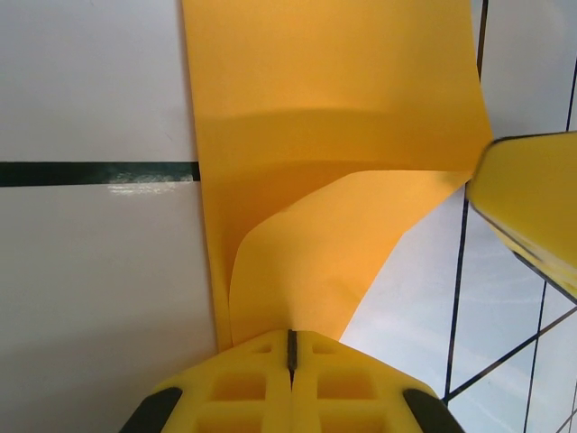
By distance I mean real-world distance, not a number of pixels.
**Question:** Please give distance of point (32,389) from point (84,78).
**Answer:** I get 5.6 cm.

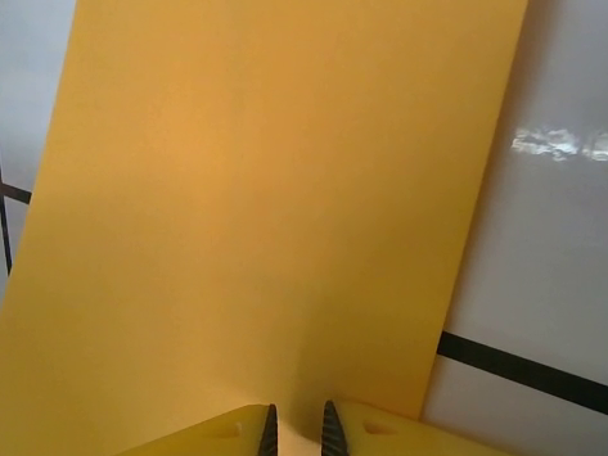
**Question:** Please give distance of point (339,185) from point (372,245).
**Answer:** I get 1.1 cm.

